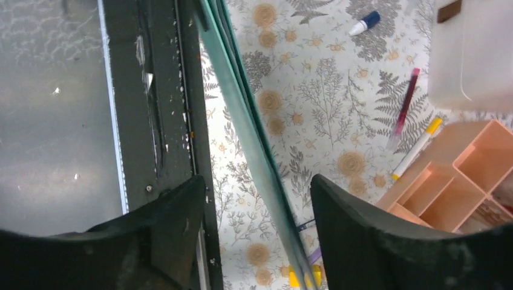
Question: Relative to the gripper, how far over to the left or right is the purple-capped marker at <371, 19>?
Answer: Right: 17.9 centimetres

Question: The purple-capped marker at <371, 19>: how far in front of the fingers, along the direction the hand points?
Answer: Around 34.2 centimetres

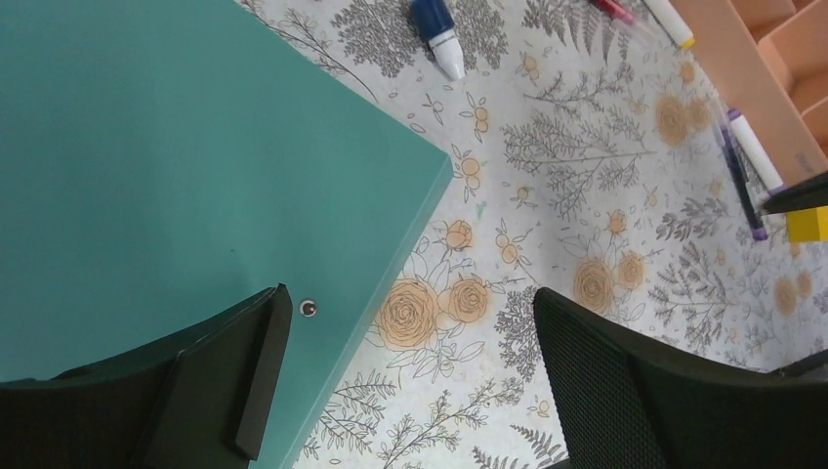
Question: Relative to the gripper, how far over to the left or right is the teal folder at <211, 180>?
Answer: Left: 9.2 centimetres

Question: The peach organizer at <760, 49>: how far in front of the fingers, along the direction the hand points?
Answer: Around 26.1 centimetres

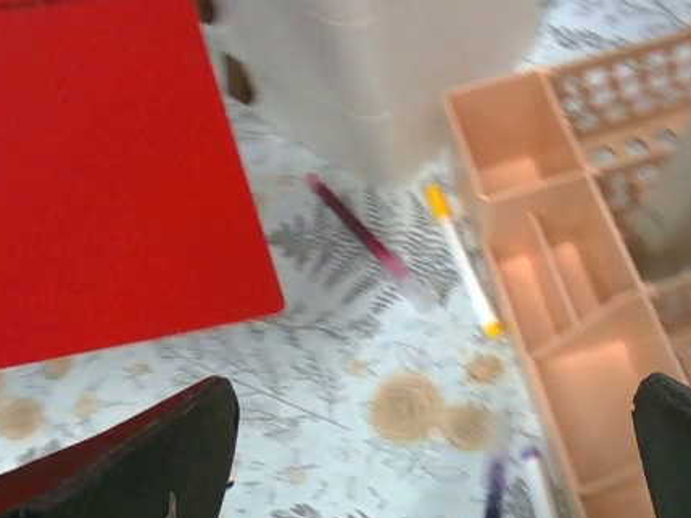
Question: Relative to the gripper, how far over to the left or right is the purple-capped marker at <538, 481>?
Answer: Right: 5.8 centimetres

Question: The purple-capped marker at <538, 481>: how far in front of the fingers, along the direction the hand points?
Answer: Around 9.6 centimetres

